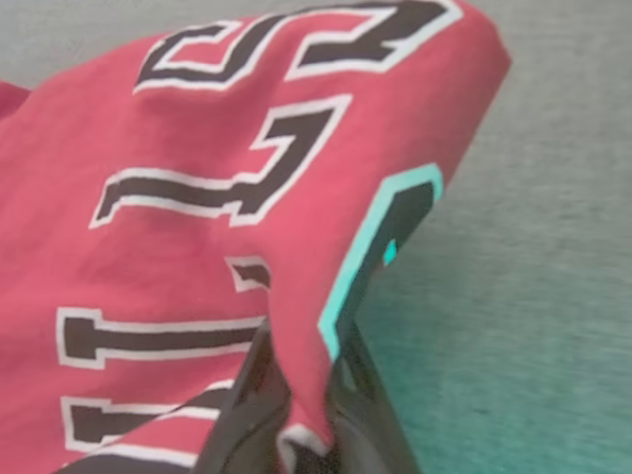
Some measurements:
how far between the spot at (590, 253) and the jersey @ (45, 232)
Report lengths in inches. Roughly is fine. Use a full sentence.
The vector from the spot at (590, 253) to the jersey @ (45, 232) has a length of 5 in.
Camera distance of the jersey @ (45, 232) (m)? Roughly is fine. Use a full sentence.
The jersey @ (45, 232) sits 0.13 m from the camera.
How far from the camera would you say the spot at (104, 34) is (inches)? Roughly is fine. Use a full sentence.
Looking through the camera, the spot at (104, 34) is about 10 in away.
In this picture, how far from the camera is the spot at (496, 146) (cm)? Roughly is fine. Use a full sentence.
The distance from the camera to the spot at (496, 146) is 15 cm.
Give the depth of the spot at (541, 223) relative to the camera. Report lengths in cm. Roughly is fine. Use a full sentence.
The spot at (541, 223) is at a depth of 13 cm.
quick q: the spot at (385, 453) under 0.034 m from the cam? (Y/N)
N
